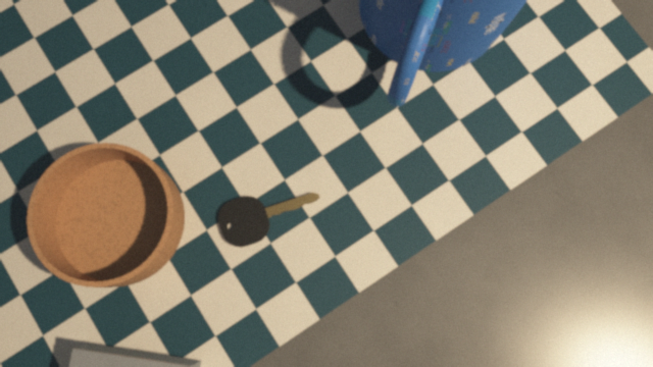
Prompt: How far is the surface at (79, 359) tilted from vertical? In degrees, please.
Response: 90°

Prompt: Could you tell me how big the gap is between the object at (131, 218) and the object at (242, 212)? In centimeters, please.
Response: 2 centimetres

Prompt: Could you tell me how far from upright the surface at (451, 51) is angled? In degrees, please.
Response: 2°

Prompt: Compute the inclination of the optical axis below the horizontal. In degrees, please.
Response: 79°

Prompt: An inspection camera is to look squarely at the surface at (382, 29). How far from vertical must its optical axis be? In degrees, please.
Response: 88°

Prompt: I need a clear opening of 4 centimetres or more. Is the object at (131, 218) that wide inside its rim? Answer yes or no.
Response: yes

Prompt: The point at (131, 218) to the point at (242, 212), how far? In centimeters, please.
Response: 6 centimetres

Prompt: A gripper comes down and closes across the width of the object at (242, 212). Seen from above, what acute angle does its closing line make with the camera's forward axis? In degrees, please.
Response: 19°

